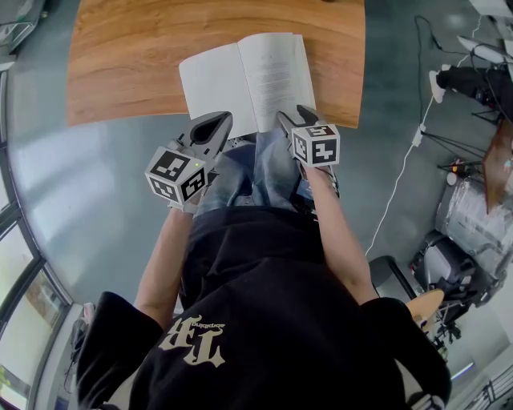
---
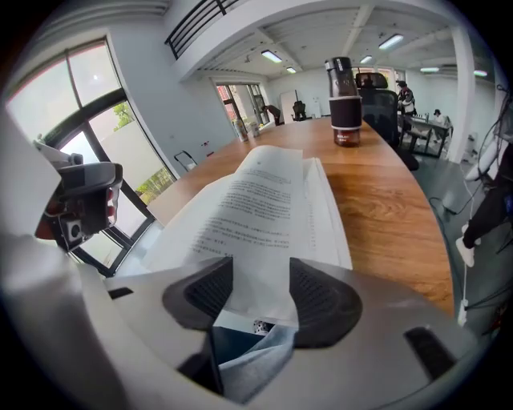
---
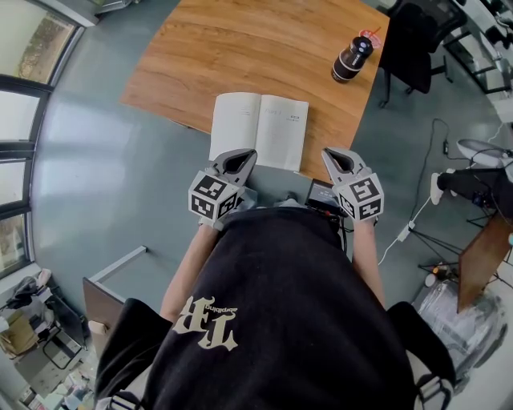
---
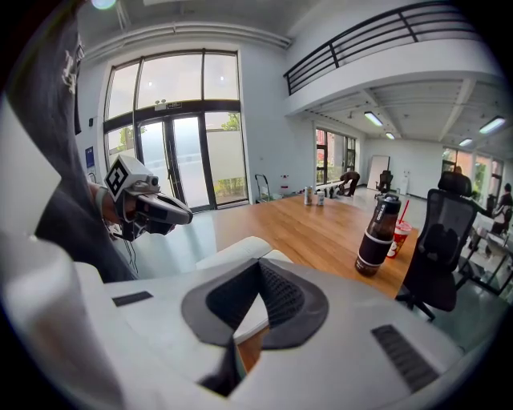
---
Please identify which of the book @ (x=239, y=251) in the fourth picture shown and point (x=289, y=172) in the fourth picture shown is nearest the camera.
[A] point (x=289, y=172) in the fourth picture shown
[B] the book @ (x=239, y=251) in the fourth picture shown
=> [B]
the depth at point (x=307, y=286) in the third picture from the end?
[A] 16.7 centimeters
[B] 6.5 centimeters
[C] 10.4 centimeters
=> [B]
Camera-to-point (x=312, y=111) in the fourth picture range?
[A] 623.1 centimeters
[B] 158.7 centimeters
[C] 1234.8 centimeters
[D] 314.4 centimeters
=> [D]
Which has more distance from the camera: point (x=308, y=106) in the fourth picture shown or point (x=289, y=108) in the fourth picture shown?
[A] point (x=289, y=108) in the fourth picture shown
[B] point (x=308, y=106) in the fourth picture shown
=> [A]
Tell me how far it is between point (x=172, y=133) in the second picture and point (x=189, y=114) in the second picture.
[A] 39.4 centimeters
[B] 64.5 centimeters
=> [B]
